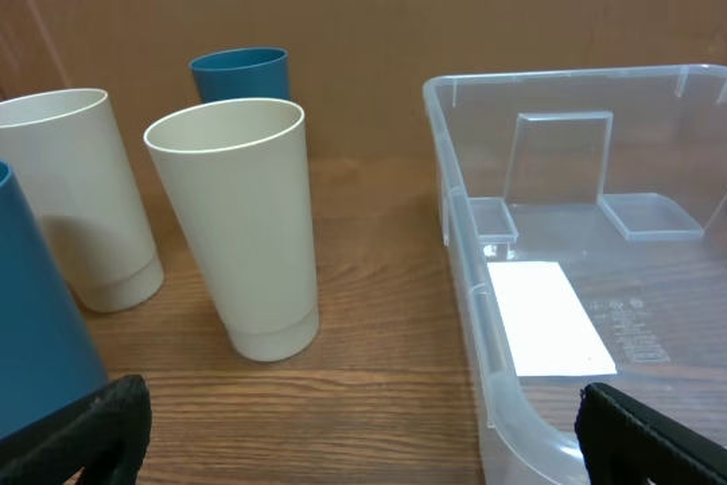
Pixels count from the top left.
Say the depth of the blue cup at (18, 359). Tell me briefly. Answer: I'd say 8.6 in.
whats the distance to the container at (595, 156) from the gripper fingers
Tell me briefly. Answer: The fingertips are 16.5 in from the container at (595, 156).
What lateral correction lines the TCP up with the blue cup at (18, 359)? Tell me briefly. Answer: 6.9 in to the left.
